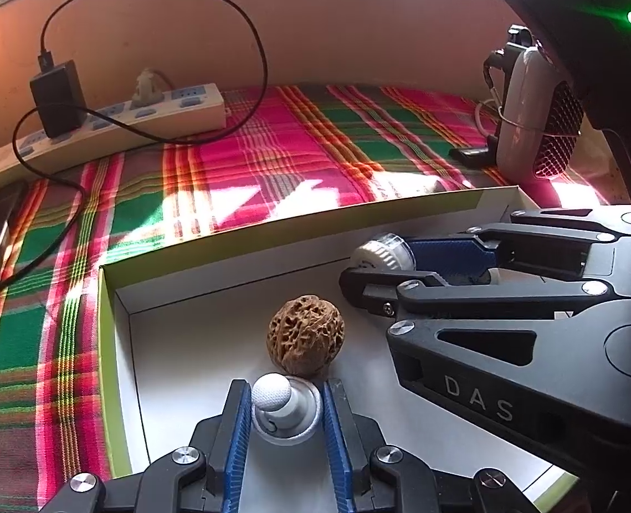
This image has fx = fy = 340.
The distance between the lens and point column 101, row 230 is 0.184m.
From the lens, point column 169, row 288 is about 0.142m away.
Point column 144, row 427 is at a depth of 0.107m.
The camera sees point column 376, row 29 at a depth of 0.370m.
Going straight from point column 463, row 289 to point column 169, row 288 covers 0.119m.
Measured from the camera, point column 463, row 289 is 0.093m away.
